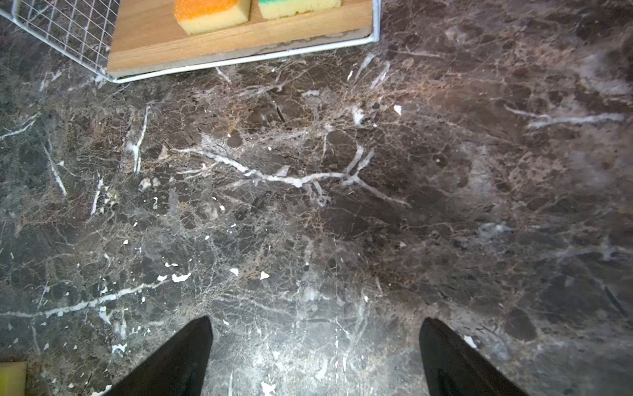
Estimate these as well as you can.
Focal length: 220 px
To aim the arm at the sponge at (201, 15), jog it 9.8 cm left and 14.0 cm up.
Seen from the camera, the sponge at (201, 15) lies at a depth of 20.0 cm.
